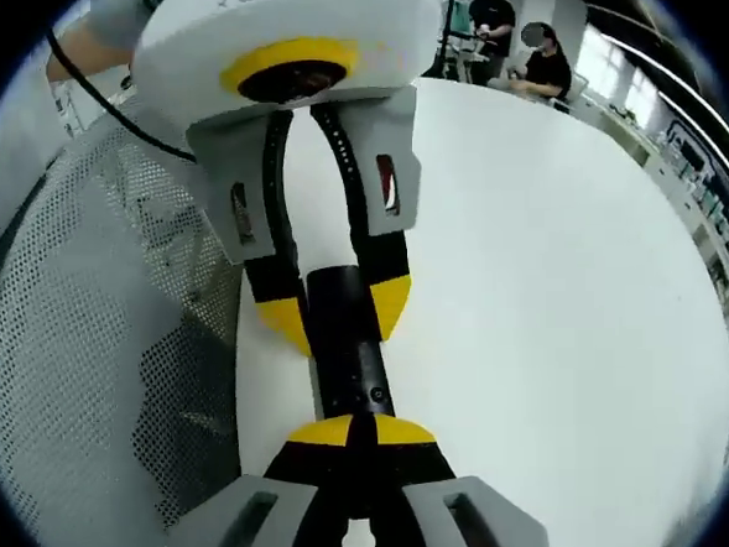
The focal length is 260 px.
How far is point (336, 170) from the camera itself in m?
0.263

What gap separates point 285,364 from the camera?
6.01 inches

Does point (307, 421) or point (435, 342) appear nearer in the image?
point (307, 421)

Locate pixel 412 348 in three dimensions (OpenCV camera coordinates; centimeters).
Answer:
(3.1, 4.7, 16.0)

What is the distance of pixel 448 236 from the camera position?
0.693ft

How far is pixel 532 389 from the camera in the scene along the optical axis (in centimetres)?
14.0

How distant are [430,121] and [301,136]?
194 mm

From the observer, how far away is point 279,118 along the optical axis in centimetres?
8.6

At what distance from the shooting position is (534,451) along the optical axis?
0.379 ft

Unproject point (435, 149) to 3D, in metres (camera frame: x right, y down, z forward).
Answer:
(0.088, -0.157, 0.294)

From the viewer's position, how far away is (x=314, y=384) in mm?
147

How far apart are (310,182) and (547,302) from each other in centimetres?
24.7

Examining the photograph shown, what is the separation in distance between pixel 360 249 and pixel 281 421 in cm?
11.0

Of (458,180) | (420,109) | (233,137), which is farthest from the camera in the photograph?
(420,109)

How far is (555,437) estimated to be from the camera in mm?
118

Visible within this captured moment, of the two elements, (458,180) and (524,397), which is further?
(458,180)

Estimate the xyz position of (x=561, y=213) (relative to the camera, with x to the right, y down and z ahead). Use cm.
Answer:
(23.3, -7.5, 24.0)

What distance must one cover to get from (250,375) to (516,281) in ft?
0.689

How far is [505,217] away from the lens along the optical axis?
228mm

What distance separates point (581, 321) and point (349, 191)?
21.5 cm

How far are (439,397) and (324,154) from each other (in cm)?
27.4

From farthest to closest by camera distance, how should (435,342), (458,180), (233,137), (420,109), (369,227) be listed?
(420,109), (458,180), (435,342), (369,227), (233,137)

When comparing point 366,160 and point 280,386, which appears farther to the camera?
point 280,386
